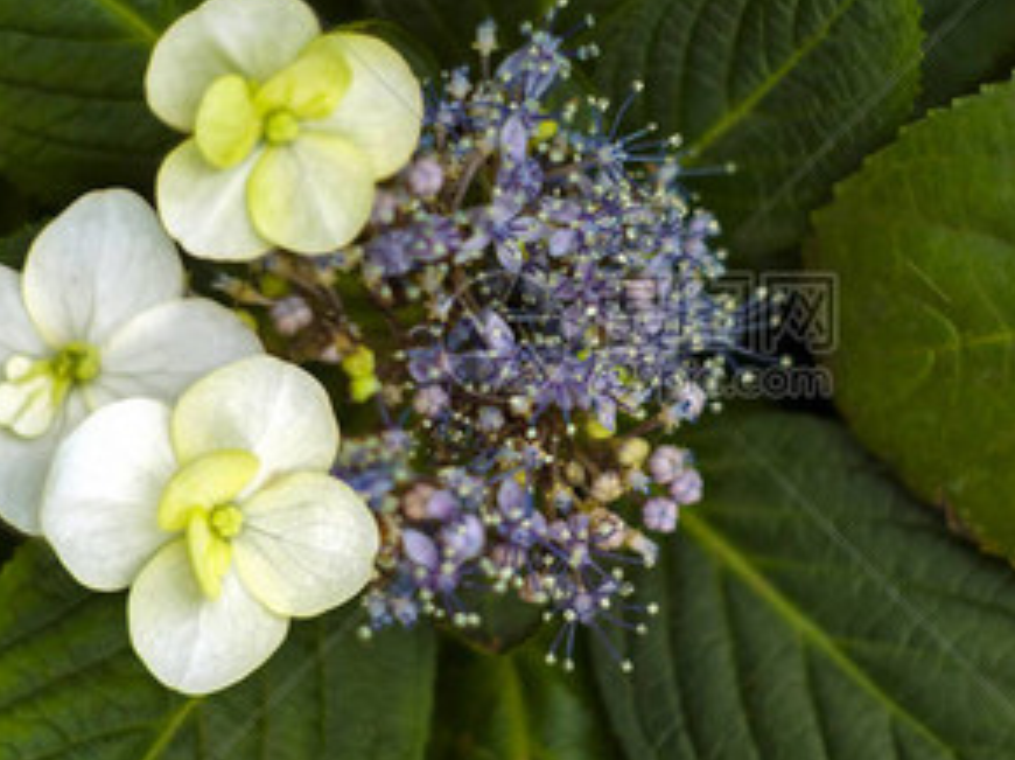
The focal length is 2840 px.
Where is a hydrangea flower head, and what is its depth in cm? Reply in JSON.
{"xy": [523, 348], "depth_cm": 36.0}
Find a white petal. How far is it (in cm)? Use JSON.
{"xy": [110, 492], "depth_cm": 34.6}
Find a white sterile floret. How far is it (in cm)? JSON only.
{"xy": [57, 337], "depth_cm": 35.8}
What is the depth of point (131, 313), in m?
0.356
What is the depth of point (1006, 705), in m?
0.389
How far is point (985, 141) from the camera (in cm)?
38.1
